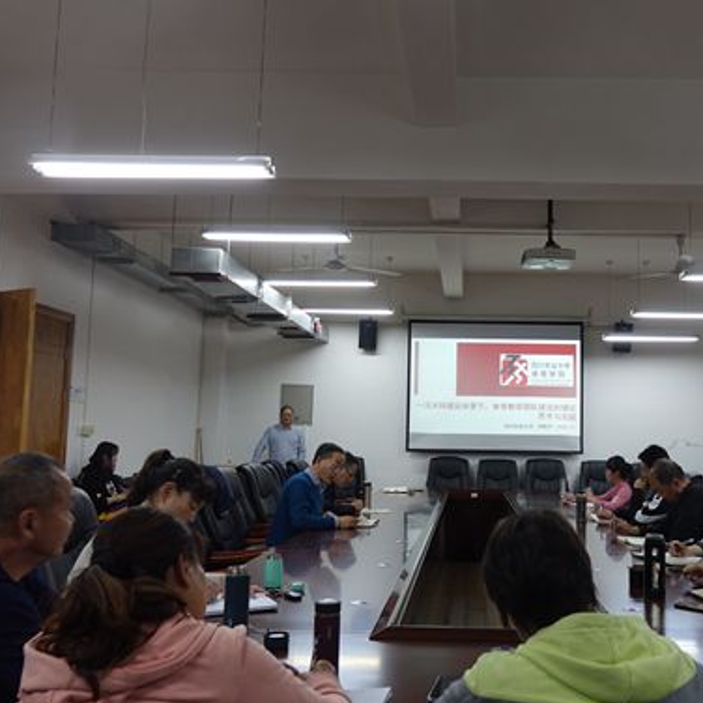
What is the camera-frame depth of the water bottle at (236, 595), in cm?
190.9
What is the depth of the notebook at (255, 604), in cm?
222.2
